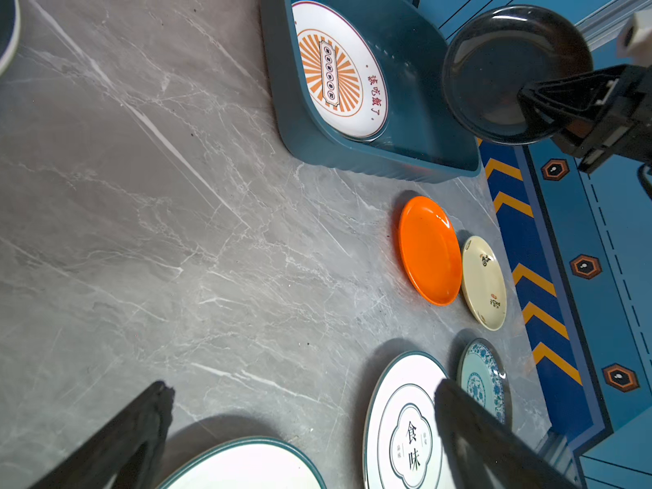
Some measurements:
Side of the orange plate @ <426, 235> the gripper is on (as seen in the image): left
From the jaws, the black plate @ <518, 45> is off to the right as seen in the photo.
Vertical direction of the orange plate @ <426, 235> from the black plate @ <518, 45> in the frame: down
